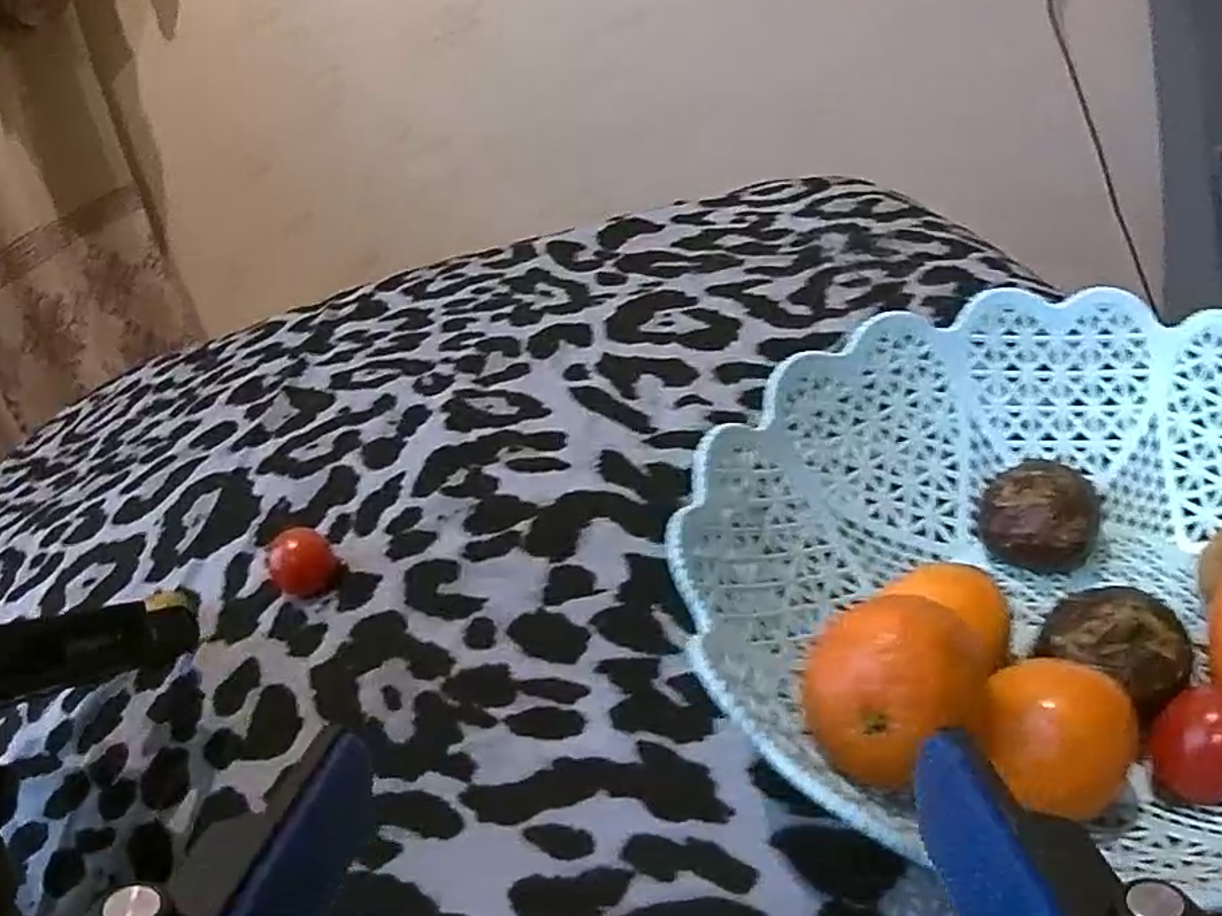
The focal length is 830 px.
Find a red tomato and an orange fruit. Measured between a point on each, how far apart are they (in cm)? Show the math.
Red tomato: pixel (1207, 734), depth ≈ 14.5 cm
Orange fruit: pixel (895, 668), depth ≈ 14.9 cm
Difference across the image ≈ 7.8 cm
Depth difference = 14.9 − 14.5 = 0.4 cm
Straight-line distance = √(difference across the image² + depth difference²) = √(7.8² + 0.4²) = 7.8 cm
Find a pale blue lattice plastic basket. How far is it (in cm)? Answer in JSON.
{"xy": [1193, 425], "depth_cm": 22.4}
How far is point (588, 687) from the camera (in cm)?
23.5
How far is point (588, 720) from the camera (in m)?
0.225
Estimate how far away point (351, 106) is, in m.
1.114
